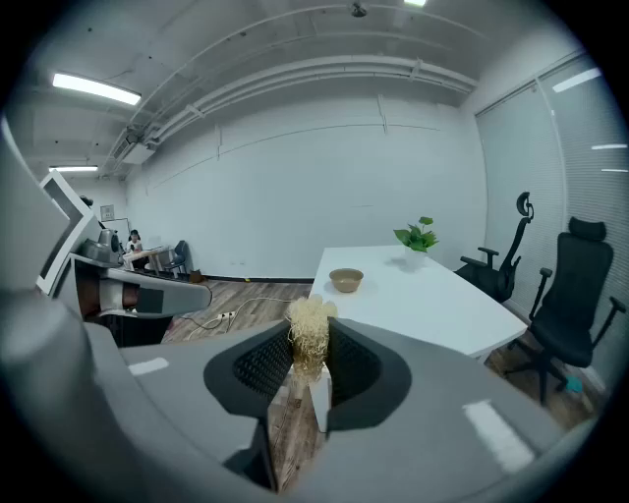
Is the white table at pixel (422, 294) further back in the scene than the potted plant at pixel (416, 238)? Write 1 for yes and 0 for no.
0
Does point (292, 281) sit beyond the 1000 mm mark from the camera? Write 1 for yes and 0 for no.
1
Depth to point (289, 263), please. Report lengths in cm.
209.2 cm
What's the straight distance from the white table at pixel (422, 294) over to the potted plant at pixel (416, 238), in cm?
24.6 cm
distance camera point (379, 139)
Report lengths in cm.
153.0 cm
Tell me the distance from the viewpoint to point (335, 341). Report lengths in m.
0.085 m
